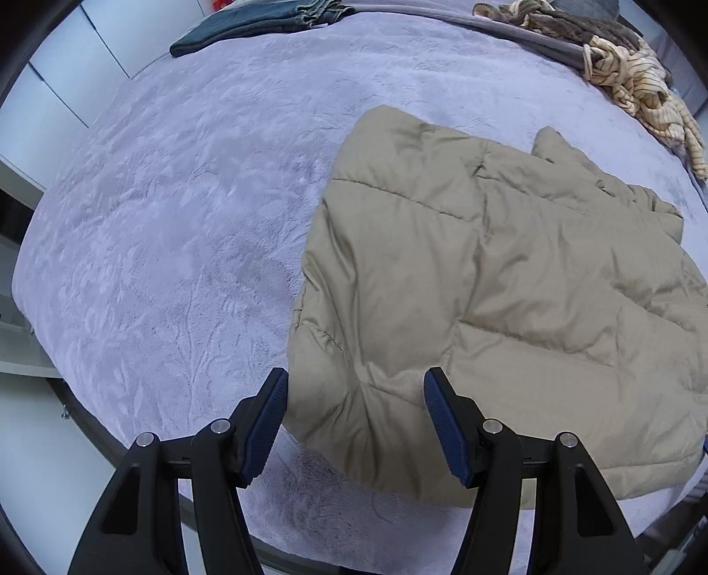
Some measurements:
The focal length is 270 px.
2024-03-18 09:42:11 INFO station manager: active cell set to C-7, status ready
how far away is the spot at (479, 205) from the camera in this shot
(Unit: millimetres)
around 154 mm

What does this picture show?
A padded tan garment lies spread on a pale lavender cover, with other clothes along the far edge and black gripper fingers in the foreground.

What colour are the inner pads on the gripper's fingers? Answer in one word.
Blue

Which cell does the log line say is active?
C-7

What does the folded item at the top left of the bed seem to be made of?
Blue denim

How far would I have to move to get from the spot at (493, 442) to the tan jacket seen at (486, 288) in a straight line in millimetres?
around 98 mm

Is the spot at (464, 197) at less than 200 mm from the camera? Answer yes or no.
yes

